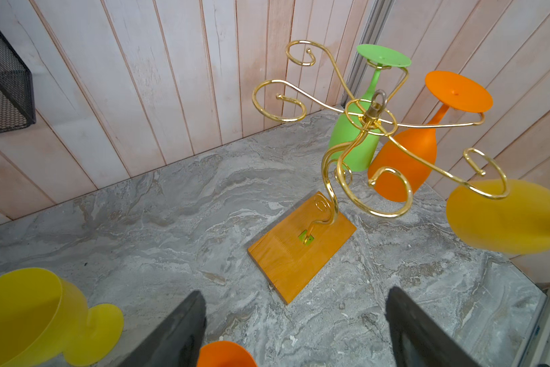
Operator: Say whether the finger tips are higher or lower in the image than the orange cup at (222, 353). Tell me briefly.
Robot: In the image, the finger tips appear higher than the orange cup at (222, 353).
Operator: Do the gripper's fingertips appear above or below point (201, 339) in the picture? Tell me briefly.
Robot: The gripper's fingertips appear above point (201, 339) in the picture.
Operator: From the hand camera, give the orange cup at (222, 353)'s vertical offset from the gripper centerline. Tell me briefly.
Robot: 18.8 cm down in the tool frame.
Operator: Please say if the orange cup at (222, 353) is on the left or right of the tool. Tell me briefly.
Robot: I'd say left.
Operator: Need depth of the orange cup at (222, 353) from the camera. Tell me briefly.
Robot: Somewhere near 24.6 cm.
